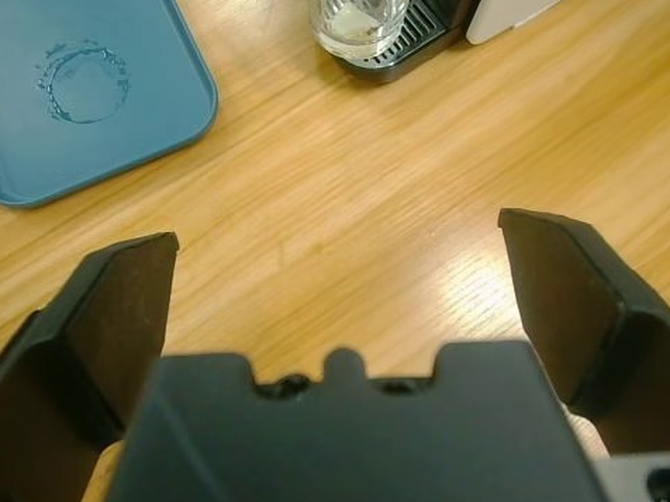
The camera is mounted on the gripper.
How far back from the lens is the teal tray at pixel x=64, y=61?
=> Approx. 12.0 inches
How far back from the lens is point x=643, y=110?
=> Approx. 12.5 inches
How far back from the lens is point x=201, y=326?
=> Approx. 10.5 inches
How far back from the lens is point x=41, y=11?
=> Approx. 12.4 inches
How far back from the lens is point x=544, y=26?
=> Approx. 13.1 inches
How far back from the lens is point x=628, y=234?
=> Approx. 11.6 inches
